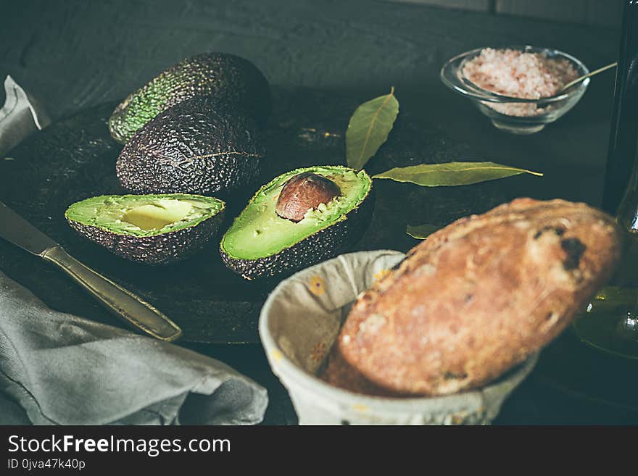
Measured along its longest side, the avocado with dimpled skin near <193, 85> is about 0.107 m.
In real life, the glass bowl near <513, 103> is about 0.095 m long.
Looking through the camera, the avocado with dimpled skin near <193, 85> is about 0.803 m away.
